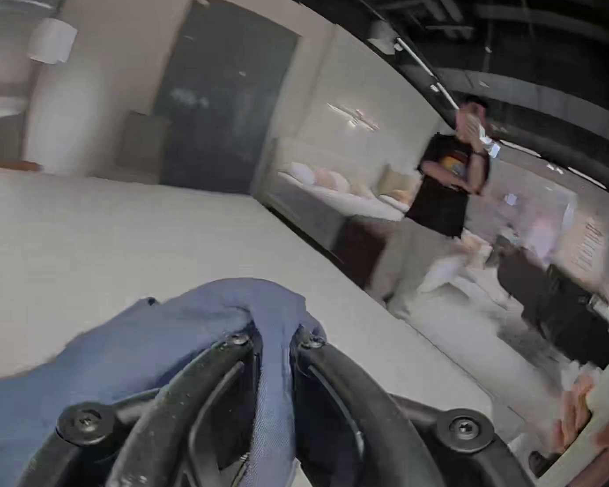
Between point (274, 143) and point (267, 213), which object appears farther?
point (274, 143)

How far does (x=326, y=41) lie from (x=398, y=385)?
3667 millimetres

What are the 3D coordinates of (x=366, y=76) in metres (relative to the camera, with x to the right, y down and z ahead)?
(1.018, -2.538, 3.211)

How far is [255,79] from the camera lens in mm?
2427

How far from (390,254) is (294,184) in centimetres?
146.5

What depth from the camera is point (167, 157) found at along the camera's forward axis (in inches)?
91.62

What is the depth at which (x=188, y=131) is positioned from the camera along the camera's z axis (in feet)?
7.625

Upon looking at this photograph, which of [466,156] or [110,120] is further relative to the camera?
[110,120]

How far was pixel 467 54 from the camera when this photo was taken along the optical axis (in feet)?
8.243

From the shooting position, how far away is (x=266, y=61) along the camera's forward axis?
7.797 feet

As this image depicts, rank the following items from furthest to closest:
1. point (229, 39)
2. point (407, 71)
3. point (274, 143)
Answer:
point (407, 71), point (274, 143), point (229, 39)

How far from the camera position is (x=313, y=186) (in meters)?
2.812

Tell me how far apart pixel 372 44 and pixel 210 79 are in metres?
2.630

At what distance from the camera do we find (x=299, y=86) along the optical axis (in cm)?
276.1

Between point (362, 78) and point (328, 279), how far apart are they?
360.1 cm

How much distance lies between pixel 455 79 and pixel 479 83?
429 mm

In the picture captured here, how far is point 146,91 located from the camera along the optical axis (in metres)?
1.846

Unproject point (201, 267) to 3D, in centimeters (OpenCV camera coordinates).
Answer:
(-27.0, 6.6, 62.4)

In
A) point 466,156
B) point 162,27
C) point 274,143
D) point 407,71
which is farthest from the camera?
point 407,71

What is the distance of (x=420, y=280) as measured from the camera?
4.735 feet

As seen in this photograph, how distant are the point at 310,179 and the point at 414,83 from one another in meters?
3.274

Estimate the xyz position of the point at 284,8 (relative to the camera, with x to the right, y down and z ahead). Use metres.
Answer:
(-0.175, -2.791, 2.091)

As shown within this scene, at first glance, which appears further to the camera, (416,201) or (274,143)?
(274,143)
